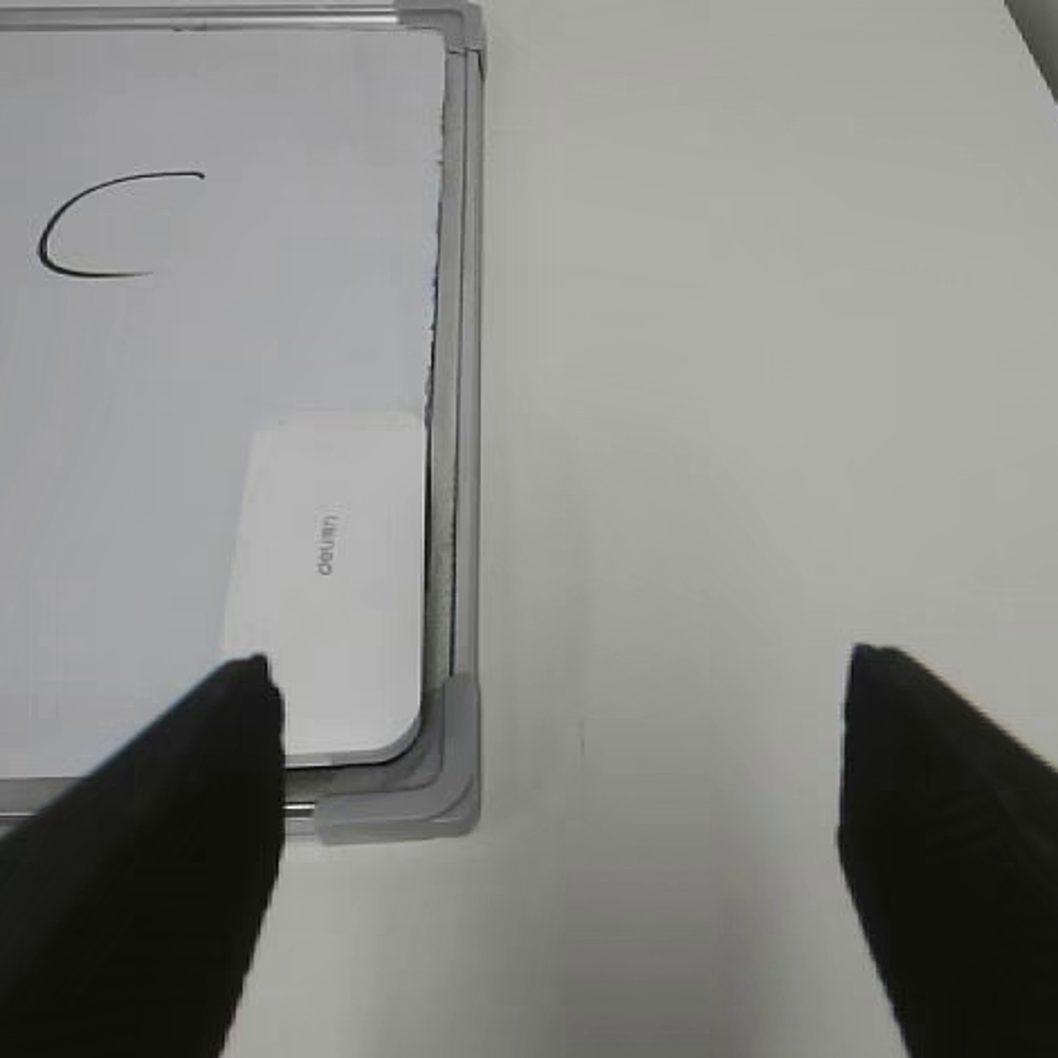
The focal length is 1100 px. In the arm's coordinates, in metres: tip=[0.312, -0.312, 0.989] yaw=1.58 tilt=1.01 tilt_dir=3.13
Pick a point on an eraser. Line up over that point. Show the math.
Eraser: at (333, 578)
Where the gripper would land: (522, 1031)
Gap right in the picture ≈ -0.063 m
Gap up in the picture ≈ 0.133 m
Picture right, in the arm's axes = (cos(yaw), sin(yaw)) = (cos(1.58), sin(1.58)) = (-0.009, 1.000)
Picture up, in the arm's axes = (-sin(yaw), cos(yaw)) = (-1.000, -0.009)
Move = gap right × picture right + gap up × picture up = -0.063 × (-0.009, 1.000) + 0.133 × (-1.000, -0.009) = (-0.132, -0.064) m
Target = tip + move = (0.312, -0.312) + (-0.132, -0.064) = (0.180, -0.376) m
Distance to move = √((-0.132)² + (-0.064)²) = 0.147 m
Lined up to begin with (within 0.02 m)? 0.147 ≥ 0.02, so no
